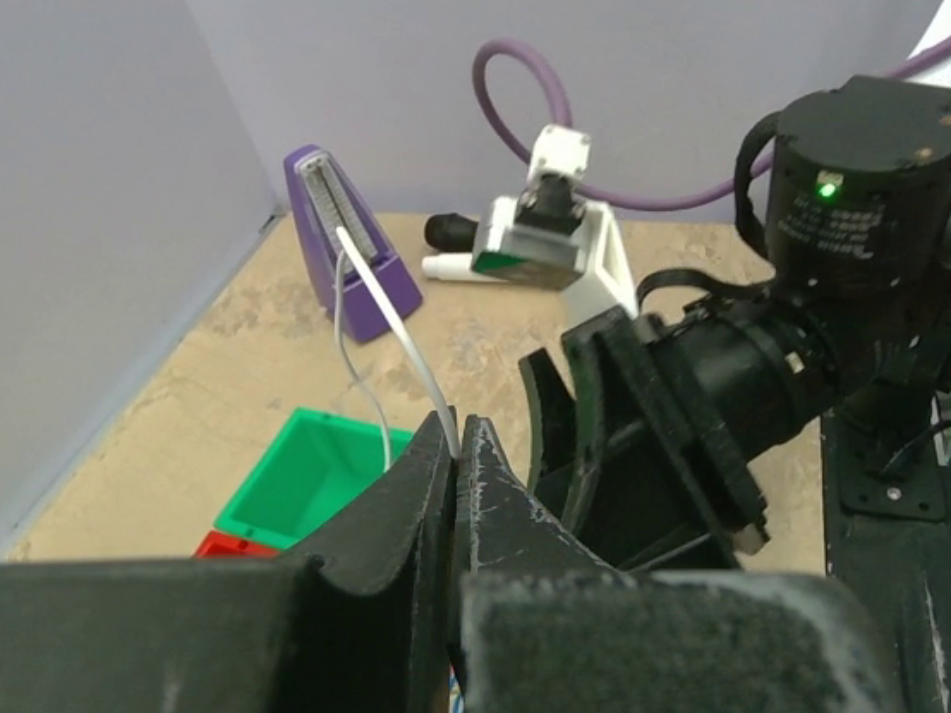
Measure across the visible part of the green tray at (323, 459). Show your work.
True size: about 11.6 cm
Edge pixels: (264, 543), (353, 421)
Size in the image = sqrt((353 - 264)^2 + (543 - 421)^2) = 151 px
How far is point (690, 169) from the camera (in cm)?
77.2
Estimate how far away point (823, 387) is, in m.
0.246
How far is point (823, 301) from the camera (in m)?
0.241
